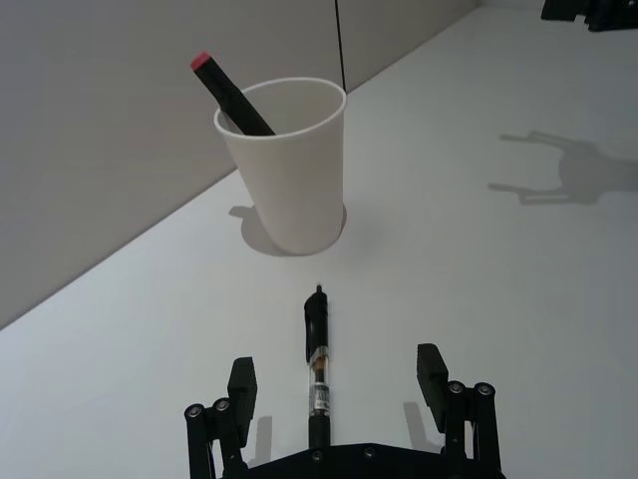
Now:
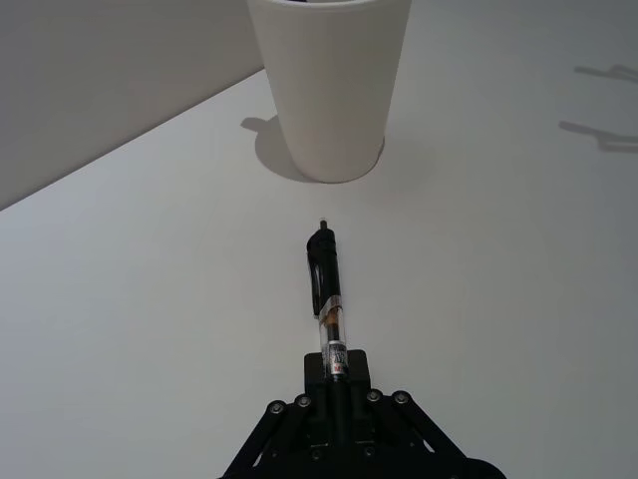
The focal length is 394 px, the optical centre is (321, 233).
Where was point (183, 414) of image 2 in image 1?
hidden
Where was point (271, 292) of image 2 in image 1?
[263, 352]
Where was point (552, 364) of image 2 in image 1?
hidden
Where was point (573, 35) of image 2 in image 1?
[496, 108]
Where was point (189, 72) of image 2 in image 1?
[183, 175]
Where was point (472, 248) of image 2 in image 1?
[422, 297]
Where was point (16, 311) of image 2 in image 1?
[55, 391]
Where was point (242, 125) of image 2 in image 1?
[230, 213]
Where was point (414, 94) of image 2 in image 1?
[369, 172]
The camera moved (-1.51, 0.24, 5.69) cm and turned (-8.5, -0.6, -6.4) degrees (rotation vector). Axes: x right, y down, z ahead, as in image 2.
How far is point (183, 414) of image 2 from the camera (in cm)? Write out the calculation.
In image 1: hidden, so can't triangulate
Depth: about 17.4 cm
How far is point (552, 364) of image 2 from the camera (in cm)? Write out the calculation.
In image 1: hidden, so can't triangulate
Depth: about 18.4 cm
